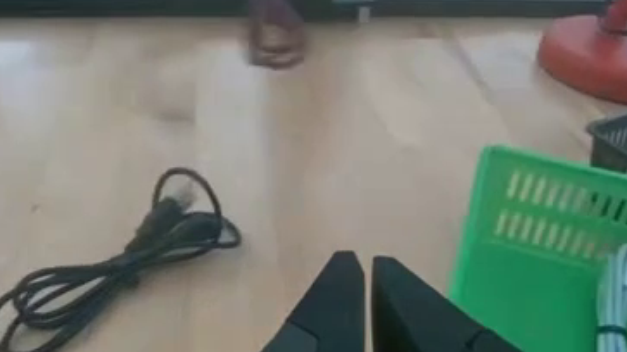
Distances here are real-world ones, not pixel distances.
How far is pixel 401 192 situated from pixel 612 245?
0.126m

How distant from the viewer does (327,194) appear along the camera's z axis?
355 mm

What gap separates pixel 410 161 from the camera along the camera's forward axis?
390 millimetres

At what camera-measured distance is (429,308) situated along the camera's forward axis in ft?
0.281

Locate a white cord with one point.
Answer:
[619,314]

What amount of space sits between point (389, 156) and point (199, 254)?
0.157 meters

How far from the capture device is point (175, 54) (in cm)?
51.3

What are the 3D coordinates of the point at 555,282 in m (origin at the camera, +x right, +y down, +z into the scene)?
(0.131, 0.058, 0.298)

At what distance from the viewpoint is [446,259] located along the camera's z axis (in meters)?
0.310

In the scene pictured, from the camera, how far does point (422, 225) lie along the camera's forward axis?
1.099ft

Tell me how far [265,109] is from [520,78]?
23.9 cm

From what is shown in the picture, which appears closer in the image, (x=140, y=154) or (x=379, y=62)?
(x=140, y=154)

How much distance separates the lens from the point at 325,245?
316 mm

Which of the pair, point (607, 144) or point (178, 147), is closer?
point (607, 144)

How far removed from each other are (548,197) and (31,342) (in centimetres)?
26.9

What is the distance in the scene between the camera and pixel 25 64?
482 mm

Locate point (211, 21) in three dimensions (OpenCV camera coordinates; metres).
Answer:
(-0.103, -0.157, 0.577)

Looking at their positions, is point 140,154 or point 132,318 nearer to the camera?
point 132,318
